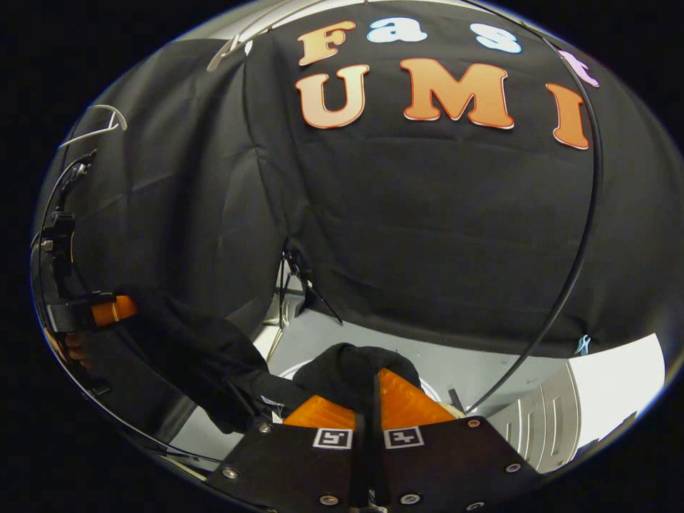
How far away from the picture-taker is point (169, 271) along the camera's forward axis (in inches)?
27.50

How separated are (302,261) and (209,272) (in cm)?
41.5

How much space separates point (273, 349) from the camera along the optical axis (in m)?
1.003

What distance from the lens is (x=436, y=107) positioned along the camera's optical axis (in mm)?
514

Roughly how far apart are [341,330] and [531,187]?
3.457ft

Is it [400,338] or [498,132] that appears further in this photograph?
[400,338]

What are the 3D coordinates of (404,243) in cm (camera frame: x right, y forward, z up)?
(21.6, 76.7, 5.3)

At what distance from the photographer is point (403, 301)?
88.4cm

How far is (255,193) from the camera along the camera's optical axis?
0.890m

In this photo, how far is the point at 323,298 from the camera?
3.428 ft

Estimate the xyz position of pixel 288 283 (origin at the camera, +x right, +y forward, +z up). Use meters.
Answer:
(-0.253, 1.049, -0.142)

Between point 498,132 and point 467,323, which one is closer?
point 498,132

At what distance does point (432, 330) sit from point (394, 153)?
82.5cm

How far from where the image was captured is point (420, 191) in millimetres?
664

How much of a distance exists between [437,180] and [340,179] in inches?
13.56

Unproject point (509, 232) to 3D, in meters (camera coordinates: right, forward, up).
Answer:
(0.522, 0.567, 0.090)

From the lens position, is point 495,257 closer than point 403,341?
Yes

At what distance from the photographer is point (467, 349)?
849mm

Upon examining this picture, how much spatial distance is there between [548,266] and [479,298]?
11.68 inches

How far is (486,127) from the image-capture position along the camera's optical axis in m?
0.467

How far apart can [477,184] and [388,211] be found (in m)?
0.312
